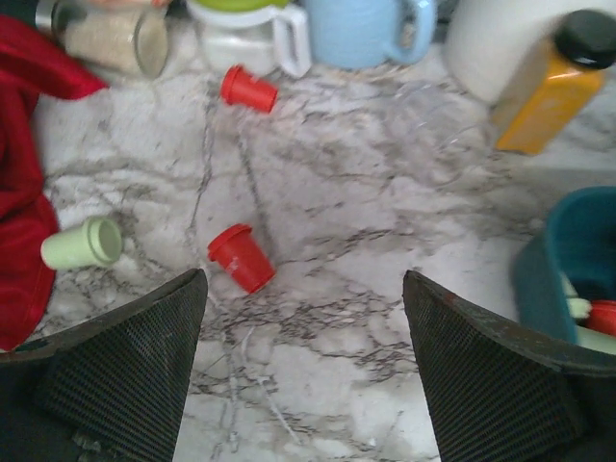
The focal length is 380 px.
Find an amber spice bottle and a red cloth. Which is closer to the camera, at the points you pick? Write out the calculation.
Amber spice bottle: at (559, 77), depth ≈ 25.6 cm
Red cloth: at (35, 67), depth ≈ 29.1 cm
Comparison: 25.6 < 29.1
Answer: amber spice bottle
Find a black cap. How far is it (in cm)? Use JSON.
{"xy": [584, 38], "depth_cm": 23.8}
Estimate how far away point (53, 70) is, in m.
0.300
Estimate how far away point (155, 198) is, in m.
0.298
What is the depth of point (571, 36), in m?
0.241
